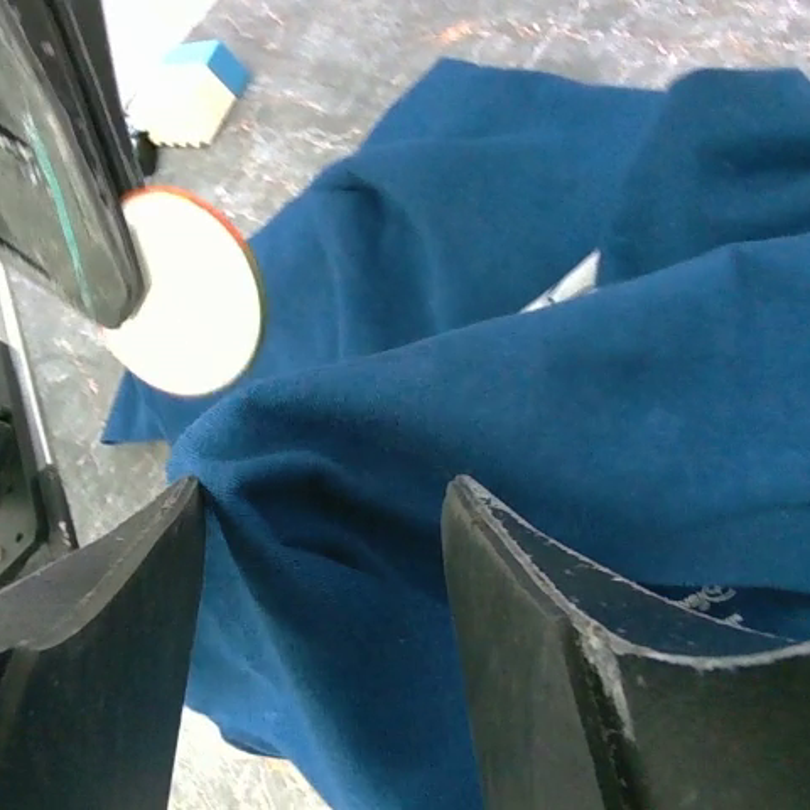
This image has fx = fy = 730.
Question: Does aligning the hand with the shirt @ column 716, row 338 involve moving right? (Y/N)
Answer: Y

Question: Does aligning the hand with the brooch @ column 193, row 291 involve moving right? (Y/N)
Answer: N

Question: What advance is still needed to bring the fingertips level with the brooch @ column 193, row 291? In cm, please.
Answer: About 2.9 centimetres.

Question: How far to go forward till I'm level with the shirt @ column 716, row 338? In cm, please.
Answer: It's 3.9 centimetres.

